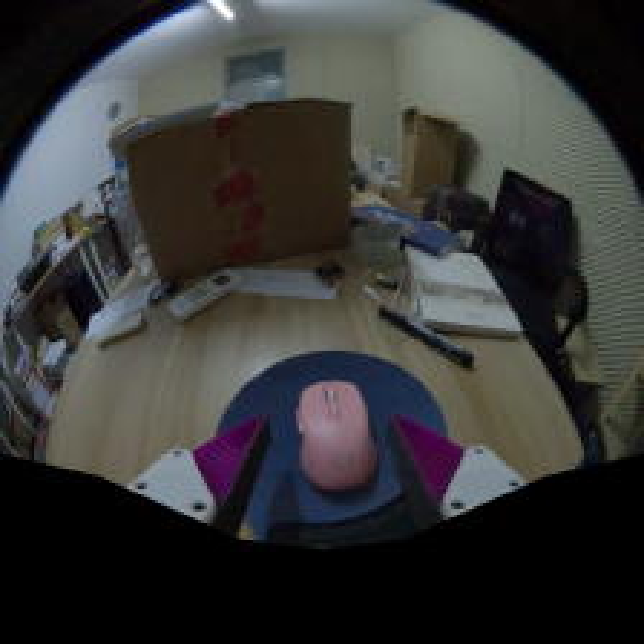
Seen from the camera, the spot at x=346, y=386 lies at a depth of 24 cm.
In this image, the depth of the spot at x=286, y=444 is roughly 21 cm.
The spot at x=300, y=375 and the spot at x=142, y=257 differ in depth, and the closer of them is the spot at x=300, y=375.
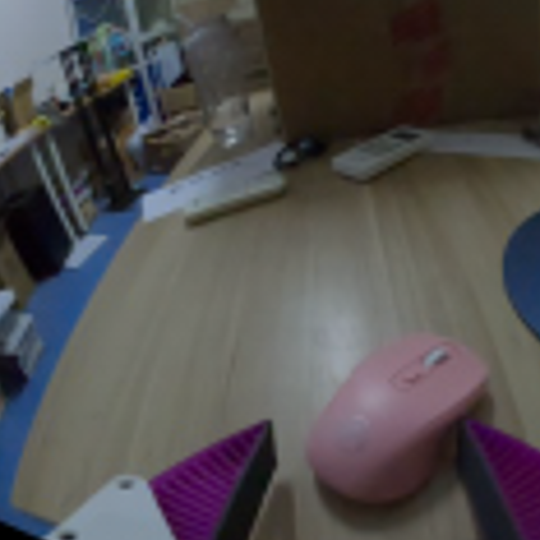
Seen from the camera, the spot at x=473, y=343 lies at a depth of 23 cm.
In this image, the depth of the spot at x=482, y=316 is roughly 24 cm.
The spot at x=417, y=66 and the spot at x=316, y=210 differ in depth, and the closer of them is the spot at x=316, y=210.
